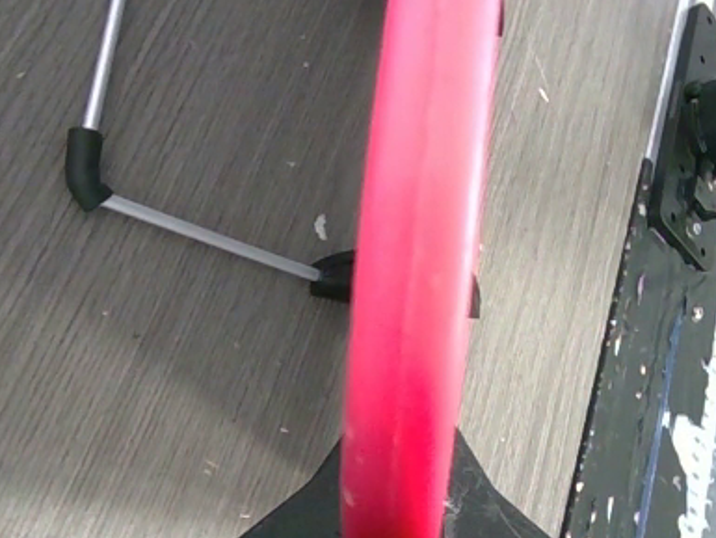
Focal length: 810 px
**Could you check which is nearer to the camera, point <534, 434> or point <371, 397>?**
Point <371, 397>.

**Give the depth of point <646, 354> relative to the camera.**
47.1 centimetres.

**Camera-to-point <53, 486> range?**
24.5 centimetres.

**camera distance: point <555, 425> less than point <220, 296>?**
No.

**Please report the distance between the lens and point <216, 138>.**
30.6 centimetres.

